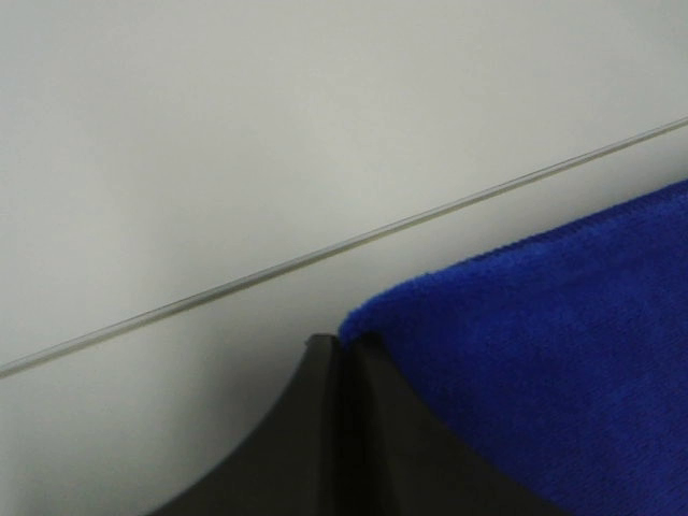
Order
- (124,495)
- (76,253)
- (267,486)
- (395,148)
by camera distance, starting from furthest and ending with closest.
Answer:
1. (395,148)
2. (76,253)
3. (124,495)
4. (267,486)

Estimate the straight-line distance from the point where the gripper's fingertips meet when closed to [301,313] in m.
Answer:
0.067

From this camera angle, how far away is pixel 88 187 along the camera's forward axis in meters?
0.203

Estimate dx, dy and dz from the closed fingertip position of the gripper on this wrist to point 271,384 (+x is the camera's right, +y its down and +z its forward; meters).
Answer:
(-0.023, 0.017, 0.053)

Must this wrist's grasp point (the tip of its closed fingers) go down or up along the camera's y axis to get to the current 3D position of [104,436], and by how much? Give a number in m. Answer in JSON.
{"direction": "down", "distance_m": 0.029}

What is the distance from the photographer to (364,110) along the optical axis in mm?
236

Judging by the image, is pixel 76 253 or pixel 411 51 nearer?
pixel 76 253

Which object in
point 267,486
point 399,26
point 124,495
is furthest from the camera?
point 399,26

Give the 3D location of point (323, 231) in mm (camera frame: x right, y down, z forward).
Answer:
(-7, -1, 204)

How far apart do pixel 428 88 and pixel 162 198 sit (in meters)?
0.129

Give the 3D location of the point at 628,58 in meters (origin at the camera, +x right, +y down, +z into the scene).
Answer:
(0.144, -0.088, 0.269)

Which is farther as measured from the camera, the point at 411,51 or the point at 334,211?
the point at 411,51

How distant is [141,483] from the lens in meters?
0.156

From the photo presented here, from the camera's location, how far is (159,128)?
0.220 metres

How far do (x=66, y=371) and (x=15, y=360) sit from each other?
0.054 ft

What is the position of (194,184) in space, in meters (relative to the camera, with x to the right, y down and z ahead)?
(-0.058, -0.020, 0.209)

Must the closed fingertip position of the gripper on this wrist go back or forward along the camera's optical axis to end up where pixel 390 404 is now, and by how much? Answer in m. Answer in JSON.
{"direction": "back", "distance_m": 0.034}

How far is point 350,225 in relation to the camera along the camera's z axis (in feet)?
0.676

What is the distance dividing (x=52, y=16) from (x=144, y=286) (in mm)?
146

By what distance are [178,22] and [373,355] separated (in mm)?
210

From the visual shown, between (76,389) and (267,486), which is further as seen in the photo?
(76,389)

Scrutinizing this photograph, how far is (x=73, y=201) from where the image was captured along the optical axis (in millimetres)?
200

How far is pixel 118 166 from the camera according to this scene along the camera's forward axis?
20.9cm

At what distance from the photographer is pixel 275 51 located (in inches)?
9.82

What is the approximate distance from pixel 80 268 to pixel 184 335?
46 millimetres

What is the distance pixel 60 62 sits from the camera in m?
0.232
